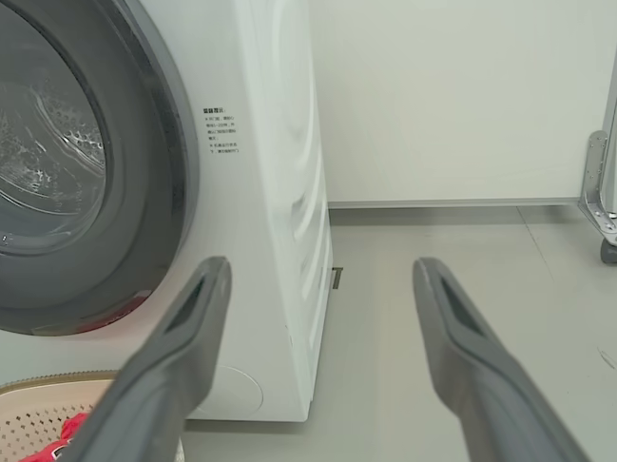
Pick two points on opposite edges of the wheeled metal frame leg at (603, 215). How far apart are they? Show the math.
Physical span ≈ 26.9 cm
Edges: (588, 144), (613, 263)
Span in pixels = √((613 − 588)² + (263 − 144)²) = 122 px
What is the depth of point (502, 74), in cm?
96.3
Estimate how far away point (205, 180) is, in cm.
49.4
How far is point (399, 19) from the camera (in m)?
0.942
